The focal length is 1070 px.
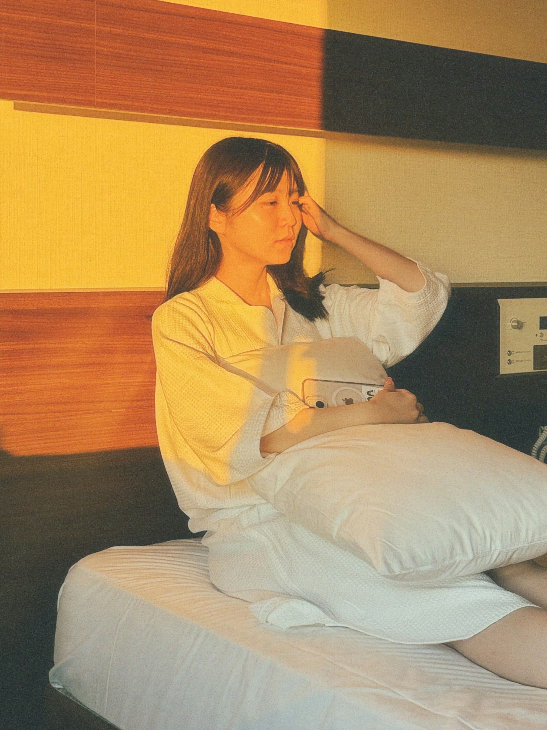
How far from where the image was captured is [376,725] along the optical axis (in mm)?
1304

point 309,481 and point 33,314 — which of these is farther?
point 33,314

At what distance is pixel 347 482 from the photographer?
154 cm

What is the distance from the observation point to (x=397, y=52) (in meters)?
2.36

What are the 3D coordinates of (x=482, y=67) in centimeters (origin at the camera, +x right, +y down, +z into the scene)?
(50, -72, 251)

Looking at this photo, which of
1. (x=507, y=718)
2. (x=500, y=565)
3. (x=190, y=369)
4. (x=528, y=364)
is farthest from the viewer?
(x=528, y=364)

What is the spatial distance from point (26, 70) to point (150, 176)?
0.33 metres

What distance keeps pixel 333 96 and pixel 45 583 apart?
1154mm

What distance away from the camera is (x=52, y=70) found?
75.4 inches

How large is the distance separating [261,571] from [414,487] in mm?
323

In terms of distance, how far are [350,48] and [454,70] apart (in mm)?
312

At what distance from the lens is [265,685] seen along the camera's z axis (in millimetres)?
1467

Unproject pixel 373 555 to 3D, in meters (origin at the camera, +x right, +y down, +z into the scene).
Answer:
(0.13, 0.25, 1.42)

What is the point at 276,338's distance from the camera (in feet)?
6.77

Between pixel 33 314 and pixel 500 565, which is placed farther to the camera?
pixel 33 314

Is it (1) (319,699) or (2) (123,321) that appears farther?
(2) (123,321)

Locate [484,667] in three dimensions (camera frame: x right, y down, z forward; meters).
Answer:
(0.29, 0.41, 1.49)

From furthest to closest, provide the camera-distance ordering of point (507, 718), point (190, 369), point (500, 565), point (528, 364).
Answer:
point (528, 364), point (190, 369), point (500, 565), point (507, 718)

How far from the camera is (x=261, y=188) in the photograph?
81.2 inches

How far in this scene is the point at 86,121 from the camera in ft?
6.59

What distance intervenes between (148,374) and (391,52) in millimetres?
931

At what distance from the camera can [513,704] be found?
1327 millimetres

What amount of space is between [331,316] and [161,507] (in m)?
0.51
